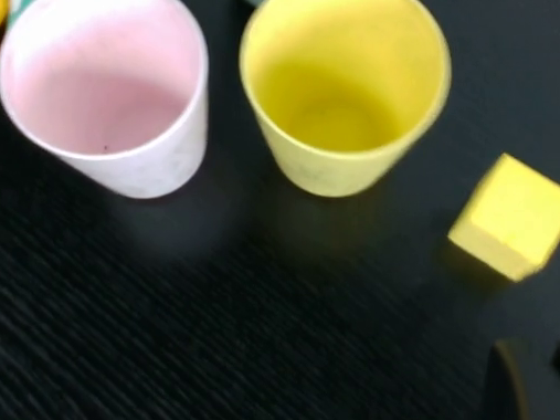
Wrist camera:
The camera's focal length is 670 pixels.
Given 70cm, is pixel (525, 223) nearer the camera than that? Answer: yes
Can you tell if pixel (423, 241) is more than 20cm away from the camera? Answer: yes
What's the distance from my viewpoint to pixel (295, 100)? A rough figure will do. Answer: Estimated at 34cm.
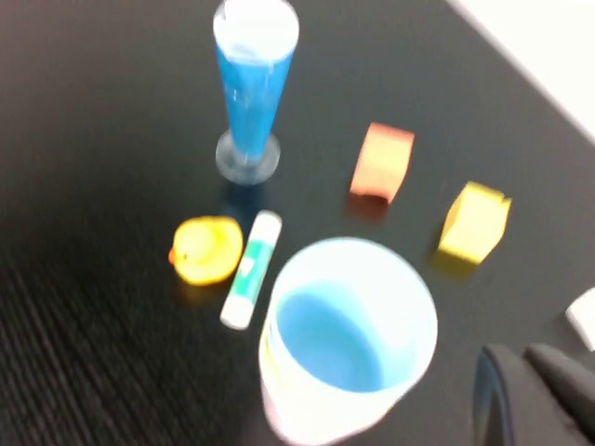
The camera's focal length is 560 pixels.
Given 80cm, is pixel (457, 203) nearer the camera than that? Answer: yes
Can you tell if pixel (456, 331) is more than 70cm away from the camera? Answer: no
What's the distance from my viewpoint to pixel (313, 182)? A rough figure will do. Answer: Estimated at 47cm.
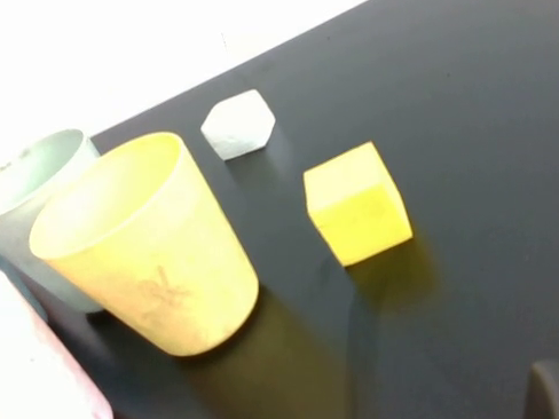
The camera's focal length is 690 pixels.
Given 80cm, is pixel (44, 163) nearer the camera than that? Answer: yes
Can you tell if pixel (467, 74) is more than 30cm away from the camera? Answer: yes
What's the distance from my viewpoint to pixel (194, 216)? A rough figure will do. Answer: Estimated at 30cm.
